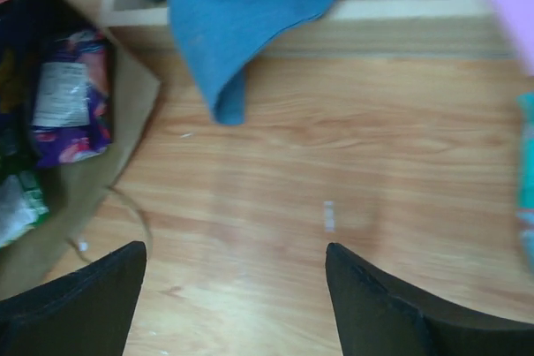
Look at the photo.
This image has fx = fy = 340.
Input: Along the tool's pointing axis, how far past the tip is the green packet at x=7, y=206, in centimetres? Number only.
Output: 14.8
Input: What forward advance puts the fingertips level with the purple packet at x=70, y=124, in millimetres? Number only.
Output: 174
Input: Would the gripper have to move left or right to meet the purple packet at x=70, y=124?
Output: left
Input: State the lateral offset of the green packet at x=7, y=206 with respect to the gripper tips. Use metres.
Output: left 0.246
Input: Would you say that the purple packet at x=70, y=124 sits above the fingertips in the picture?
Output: yes
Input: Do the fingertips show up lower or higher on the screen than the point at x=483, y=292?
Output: higher
